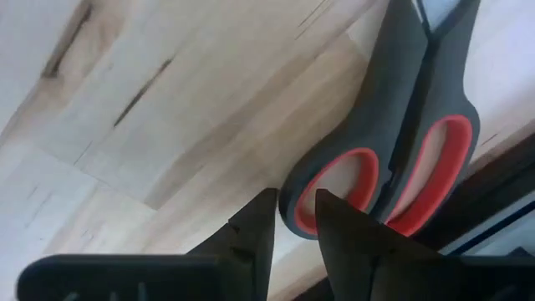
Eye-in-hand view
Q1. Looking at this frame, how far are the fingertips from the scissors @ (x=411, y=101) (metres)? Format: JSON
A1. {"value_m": 0.055}

